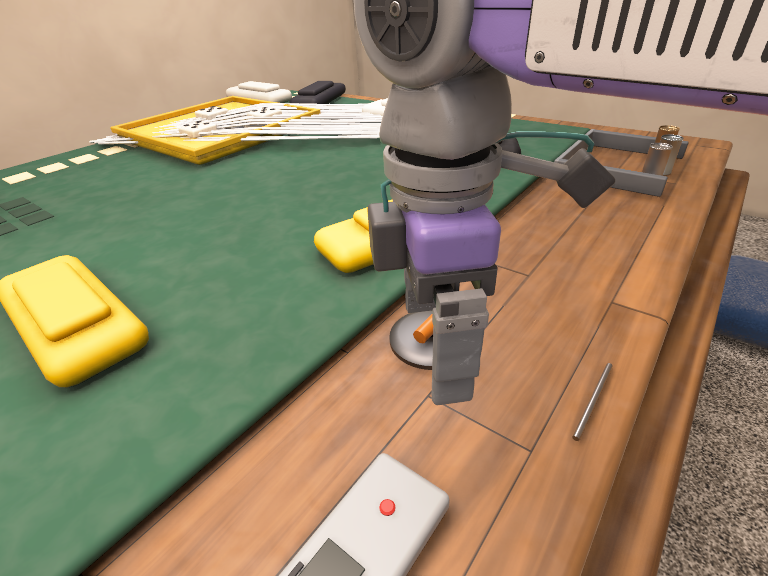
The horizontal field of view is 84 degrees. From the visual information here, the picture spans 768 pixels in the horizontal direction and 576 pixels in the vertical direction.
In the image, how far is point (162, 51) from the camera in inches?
91.78

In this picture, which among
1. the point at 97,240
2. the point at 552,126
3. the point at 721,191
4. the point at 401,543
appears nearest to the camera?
the point at 401,543

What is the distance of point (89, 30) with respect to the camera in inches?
80.77

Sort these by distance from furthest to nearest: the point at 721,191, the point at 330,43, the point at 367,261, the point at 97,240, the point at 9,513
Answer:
the point at 330,43 → the point at 721,191 → the point at 97,240 → the point at 367,261 → the point at 9,513

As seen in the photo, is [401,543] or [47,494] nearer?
[401,543]

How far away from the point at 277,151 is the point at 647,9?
51.31 inches

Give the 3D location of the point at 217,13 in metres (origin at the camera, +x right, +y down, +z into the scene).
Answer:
(-0.968, -1.596, 2.496)

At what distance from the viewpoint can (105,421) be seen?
0.52m

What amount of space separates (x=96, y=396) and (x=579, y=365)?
64.4 centimetres

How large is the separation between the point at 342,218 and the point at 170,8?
218.2cm

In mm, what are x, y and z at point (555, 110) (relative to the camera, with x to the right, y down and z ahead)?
(1101, -1140, 2757)

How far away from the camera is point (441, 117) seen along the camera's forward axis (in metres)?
0.21

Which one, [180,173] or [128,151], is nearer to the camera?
[180,173]

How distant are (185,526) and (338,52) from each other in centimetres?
353.0

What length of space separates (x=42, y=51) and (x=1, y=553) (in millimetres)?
2347

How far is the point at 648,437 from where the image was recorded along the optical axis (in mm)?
587

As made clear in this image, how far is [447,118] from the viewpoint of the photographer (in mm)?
208

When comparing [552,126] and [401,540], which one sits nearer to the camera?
[401,540]

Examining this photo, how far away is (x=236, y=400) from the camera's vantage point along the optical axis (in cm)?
53.9

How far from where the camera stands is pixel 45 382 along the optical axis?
58.1 cm

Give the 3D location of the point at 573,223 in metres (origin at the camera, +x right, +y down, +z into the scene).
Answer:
(0.405, -0.138, 0.918)

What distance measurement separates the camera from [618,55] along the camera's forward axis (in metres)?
0.15

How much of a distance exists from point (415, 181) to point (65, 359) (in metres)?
0.55
